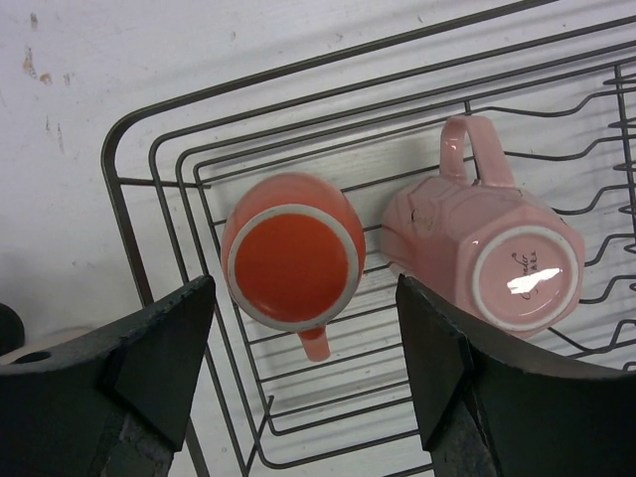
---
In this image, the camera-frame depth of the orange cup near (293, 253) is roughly 6.7 inches.
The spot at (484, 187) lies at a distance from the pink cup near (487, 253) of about 1.6 inches.
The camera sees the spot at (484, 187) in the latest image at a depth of 7.5 inches.
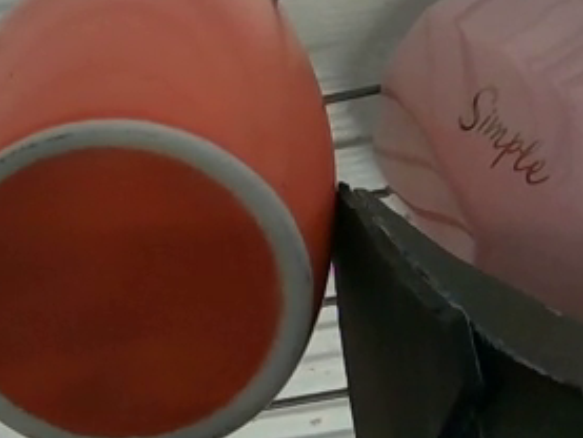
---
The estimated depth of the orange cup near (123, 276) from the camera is 4.7 inches.
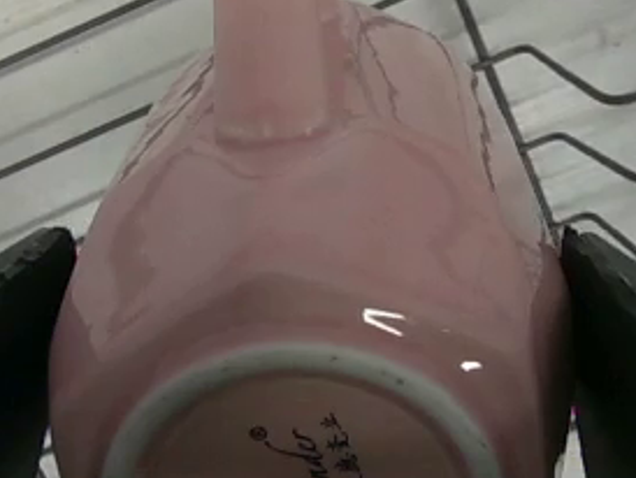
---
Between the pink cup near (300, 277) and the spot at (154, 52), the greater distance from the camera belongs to the spot at (154, 52).
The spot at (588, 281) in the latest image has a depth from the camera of 5.0 inches.
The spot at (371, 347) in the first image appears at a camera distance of 12.4 inches.
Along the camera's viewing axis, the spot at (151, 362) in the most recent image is 4.4 inches out.
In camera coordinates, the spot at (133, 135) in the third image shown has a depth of 12.2 inches.
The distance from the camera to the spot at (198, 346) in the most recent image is 4.3 inches.
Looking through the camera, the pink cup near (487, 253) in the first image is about 6.6 inches away.
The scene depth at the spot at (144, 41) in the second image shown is 5.1 inches.
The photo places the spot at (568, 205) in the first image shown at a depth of 12.0 inches.
